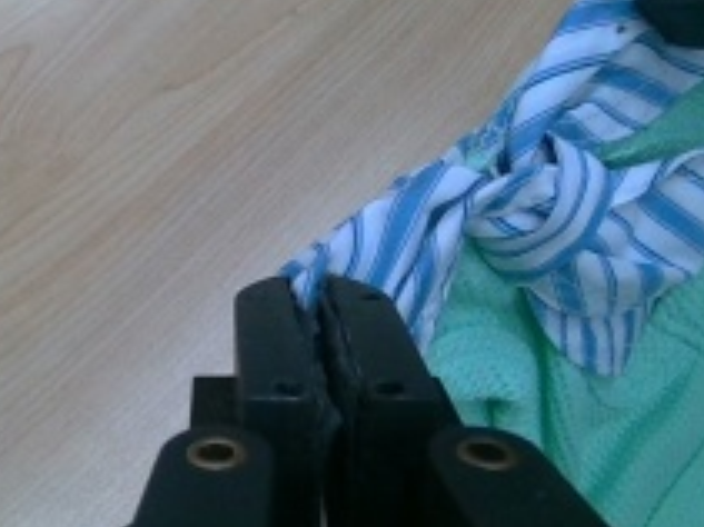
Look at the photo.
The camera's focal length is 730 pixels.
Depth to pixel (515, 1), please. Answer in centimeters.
About 29 cm

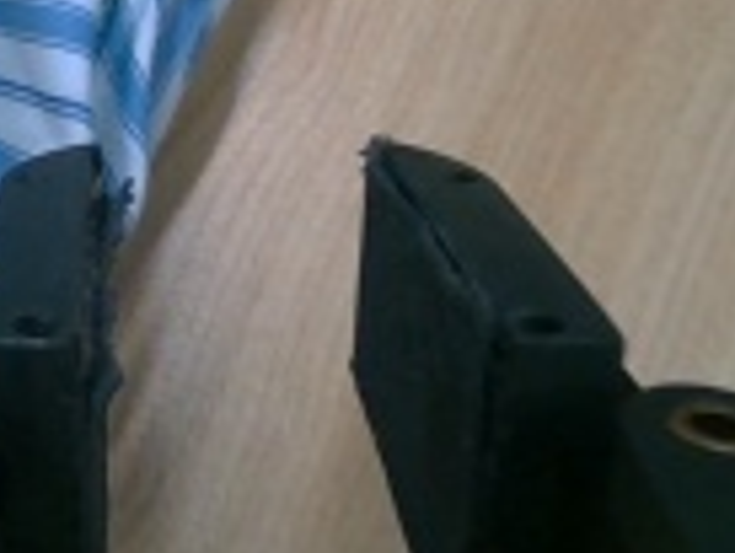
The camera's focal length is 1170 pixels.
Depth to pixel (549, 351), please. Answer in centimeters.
About 8 cm

